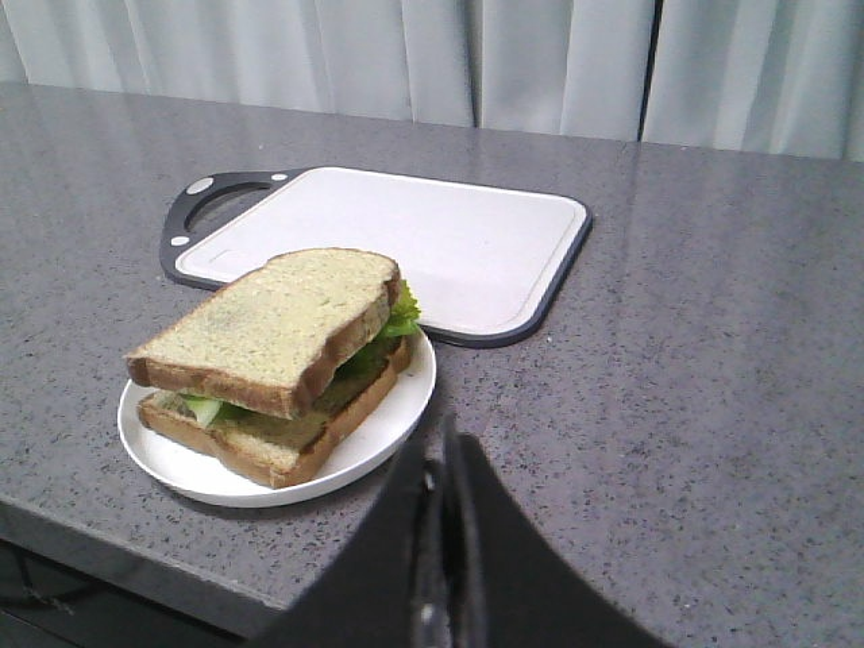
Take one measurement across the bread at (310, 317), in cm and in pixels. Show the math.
Physical span ~ 13.7 cm
Edge pixels: (201, 395), (391, 260)
Span in pixels = sqrt((391 - 201)**2 + (395 - 260)**2) = 233 px
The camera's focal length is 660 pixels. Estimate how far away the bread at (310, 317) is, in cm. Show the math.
Depth = focal length * physical span / span in pixels = 660 * 13.7 / 233 = 38.8 cm
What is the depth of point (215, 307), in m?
0.393
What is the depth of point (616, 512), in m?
0.330
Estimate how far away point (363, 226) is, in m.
0.593
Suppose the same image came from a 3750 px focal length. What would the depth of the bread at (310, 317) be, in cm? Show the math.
Depth = focal length * physical span / span in pixels = 3750 * 13.7 / 233 = 220.5 cm
